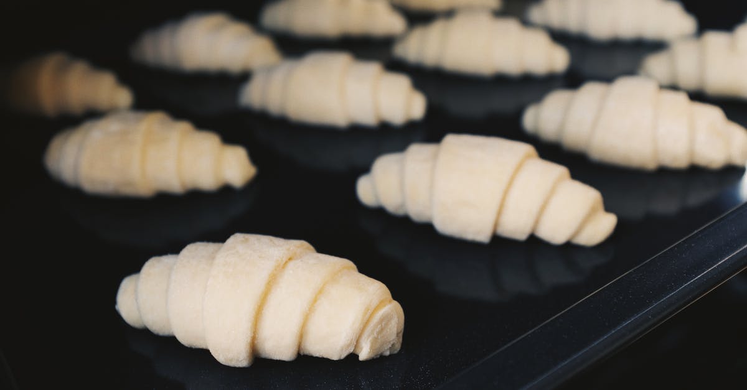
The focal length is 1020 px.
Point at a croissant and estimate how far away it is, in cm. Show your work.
Pixel: (262, 301)
Edge pixels: (121, 288), (403, 316)
Size in the image = √((403 − 121)² + (316 − 288)²) = 283 px
True size ≈ 10.8 cm
Distance = focal length × true size / size in the image = 1020 × 10.8 / 283 = 38.9 cm
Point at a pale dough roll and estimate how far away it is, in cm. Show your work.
Pixel: (485, 192)
Edge pixels: (365, 174), (615, 216)
Size in the image = √((615 − 365)² + (216 − 174)²) = 254 px
True size ≈ 11.2 cm
Distance = focal length × true size / size in the image = 1020 × 11.2 / 254 = 45.0 cm
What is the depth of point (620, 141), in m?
0.508
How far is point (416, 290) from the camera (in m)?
0.433
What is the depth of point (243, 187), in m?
0.513
